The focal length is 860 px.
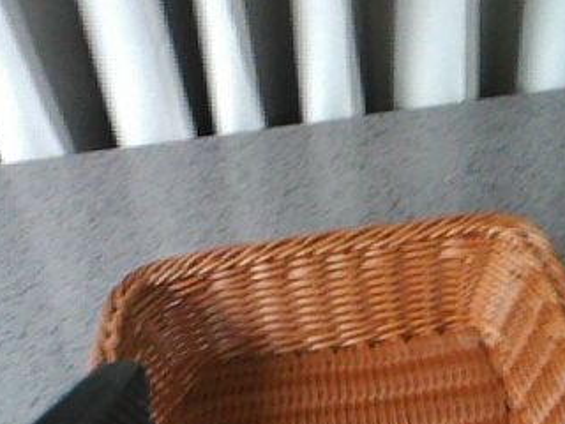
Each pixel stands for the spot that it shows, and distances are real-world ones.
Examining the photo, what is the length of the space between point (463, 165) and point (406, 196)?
5.5cm

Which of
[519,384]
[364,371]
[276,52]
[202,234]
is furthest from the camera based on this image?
[276,52]

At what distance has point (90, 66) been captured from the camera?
0.707 m

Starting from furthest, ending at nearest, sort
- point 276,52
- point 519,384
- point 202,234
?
point 276,52 > point 202,234 > point 519,384

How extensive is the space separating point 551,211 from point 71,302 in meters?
0.325

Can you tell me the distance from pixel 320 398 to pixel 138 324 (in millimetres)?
105

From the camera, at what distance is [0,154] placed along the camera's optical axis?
0.717 metres

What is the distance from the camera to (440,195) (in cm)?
61.2

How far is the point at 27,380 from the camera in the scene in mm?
535

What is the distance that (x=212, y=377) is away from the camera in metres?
0.500

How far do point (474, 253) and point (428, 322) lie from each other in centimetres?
4.9

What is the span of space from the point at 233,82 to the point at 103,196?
0.428 feet

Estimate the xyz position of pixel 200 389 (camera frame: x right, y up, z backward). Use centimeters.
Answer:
(-4.5, -9.8, -49.4)

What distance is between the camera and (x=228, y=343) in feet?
1.657

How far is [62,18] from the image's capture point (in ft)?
2.209

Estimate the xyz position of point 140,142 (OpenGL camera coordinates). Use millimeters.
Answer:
(-112, 56, -710)

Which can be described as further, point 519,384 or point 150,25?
point 150,25

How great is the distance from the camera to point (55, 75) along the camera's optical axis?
2.247 ft

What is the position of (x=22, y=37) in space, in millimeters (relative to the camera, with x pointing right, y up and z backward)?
(-185, 125, -649)

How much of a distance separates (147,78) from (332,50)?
142 millimetres

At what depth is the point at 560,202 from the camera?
0.588 meters

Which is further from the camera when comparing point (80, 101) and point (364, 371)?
point (80, 101)

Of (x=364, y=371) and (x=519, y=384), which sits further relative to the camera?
(x=364, y=371)
